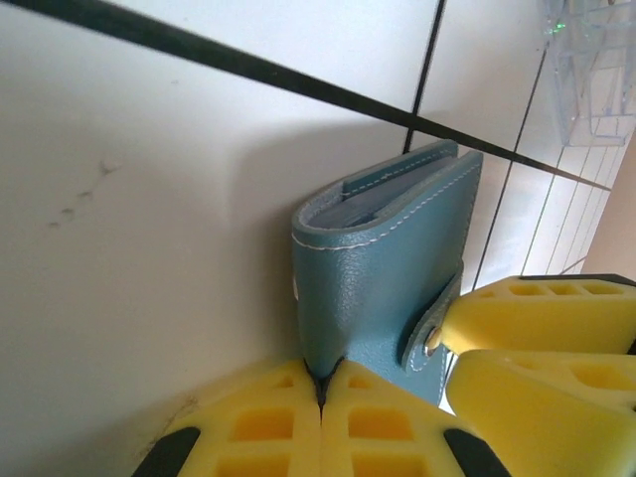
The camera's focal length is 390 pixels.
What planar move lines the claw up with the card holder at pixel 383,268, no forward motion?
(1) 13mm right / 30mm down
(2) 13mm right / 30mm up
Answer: (2) 13mm right / 30mm up
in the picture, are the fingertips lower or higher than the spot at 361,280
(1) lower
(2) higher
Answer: (1) lower
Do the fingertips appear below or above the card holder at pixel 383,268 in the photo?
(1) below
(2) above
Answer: (1) below
